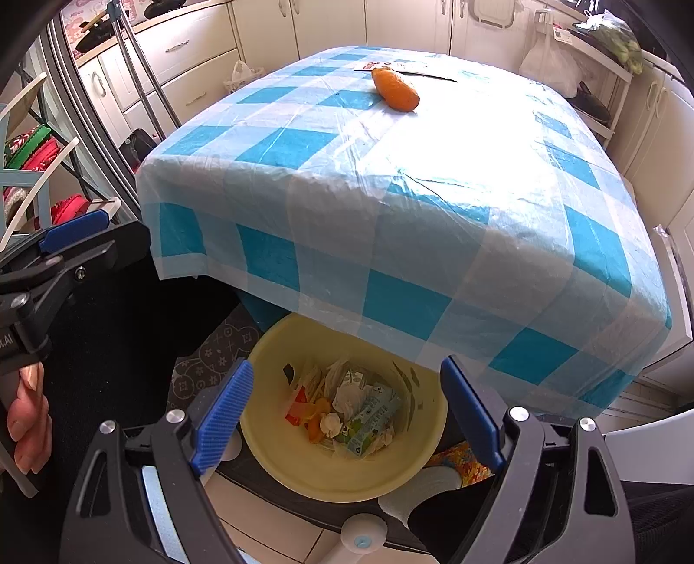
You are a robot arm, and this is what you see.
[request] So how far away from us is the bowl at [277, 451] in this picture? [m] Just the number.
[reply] 0.251
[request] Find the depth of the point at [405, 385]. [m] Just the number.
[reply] 0.372
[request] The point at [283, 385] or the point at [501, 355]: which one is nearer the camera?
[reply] point at [501, 355]
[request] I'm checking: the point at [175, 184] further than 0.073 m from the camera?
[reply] Yes
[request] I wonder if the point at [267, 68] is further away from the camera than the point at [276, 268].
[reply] Yes
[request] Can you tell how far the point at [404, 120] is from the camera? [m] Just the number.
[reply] 0.177
